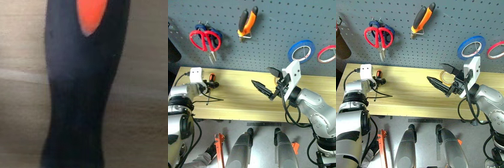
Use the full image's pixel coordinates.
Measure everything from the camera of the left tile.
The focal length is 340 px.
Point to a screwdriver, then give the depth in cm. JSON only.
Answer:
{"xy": [84, 49], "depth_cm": 9.4}

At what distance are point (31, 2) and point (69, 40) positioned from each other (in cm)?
2.8

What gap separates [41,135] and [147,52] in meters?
0.043

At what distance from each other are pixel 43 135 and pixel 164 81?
0.140ft

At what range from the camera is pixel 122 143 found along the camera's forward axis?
0.355 ft

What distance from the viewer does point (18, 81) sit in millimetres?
110

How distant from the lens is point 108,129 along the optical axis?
11.0 cm

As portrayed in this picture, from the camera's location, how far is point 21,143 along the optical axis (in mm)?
108

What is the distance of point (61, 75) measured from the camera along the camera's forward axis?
9.6 centimetres

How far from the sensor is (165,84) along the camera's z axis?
111mm

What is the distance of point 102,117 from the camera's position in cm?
9.9

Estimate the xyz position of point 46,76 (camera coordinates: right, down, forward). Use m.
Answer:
(-0.012, -0.002, 0.111)

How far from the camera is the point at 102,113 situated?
0.326ft

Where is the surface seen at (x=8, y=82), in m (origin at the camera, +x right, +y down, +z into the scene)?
(-0.025, 0.000, 0.110)
